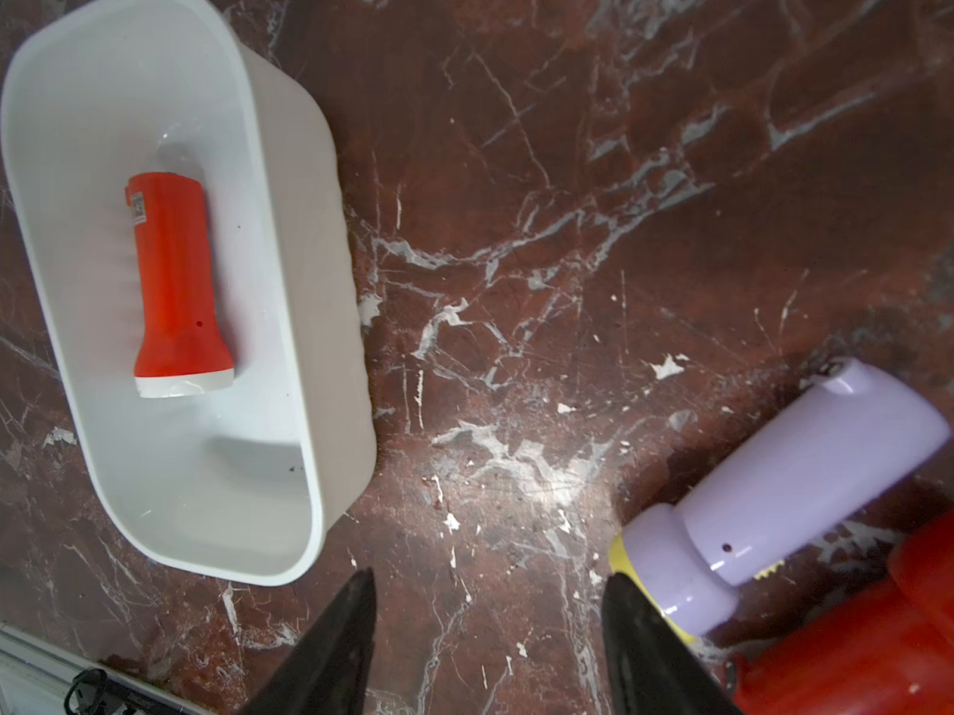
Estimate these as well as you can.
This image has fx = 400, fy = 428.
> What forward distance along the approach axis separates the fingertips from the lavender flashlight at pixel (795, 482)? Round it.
5 centimetres
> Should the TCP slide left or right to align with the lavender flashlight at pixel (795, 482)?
Right
